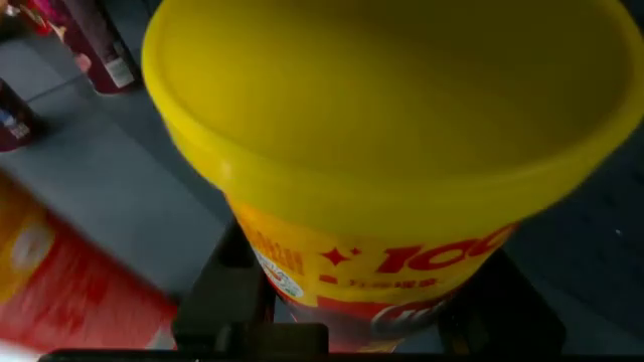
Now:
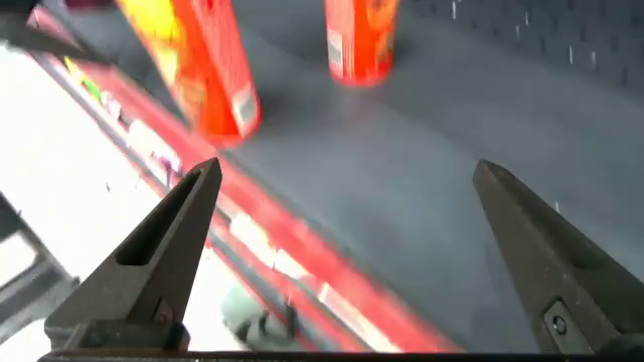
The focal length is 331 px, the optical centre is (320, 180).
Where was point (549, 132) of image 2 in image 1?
out of view
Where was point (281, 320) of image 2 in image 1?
out of view
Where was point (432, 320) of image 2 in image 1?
out of view
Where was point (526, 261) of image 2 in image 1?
on the gripper
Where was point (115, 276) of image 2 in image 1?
on the gripper
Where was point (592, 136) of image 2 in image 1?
out of view
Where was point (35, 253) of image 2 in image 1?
out of view
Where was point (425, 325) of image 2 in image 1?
out of view
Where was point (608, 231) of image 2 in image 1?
out of view
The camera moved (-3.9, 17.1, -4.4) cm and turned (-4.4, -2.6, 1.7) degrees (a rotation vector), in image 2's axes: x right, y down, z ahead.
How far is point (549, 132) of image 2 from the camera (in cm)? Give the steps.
In image 1: out of view, so can't triangulate
Estimated depth: about 28.8 cm
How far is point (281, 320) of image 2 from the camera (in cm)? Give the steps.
In image 1: out of view, so can't triangulate
Estimated depth: about 100.5 cm
